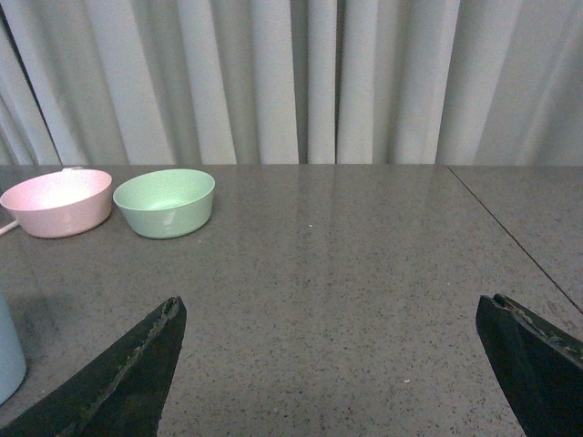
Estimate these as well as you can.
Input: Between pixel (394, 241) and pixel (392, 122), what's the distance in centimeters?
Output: 28.8
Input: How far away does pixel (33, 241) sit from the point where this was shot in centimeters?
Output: 42.1
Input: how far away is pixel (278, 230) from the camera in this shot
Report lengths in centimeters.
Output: 43.7
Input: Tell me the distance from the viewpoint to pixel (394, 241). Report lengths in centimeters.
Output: 41.5
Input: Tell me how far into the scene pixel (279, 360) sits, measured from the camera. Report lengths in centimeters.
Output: 27.5
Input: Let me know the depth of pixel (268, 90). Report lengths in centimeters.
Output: 57.1
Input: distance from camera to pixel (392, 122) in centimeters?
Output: 62.0
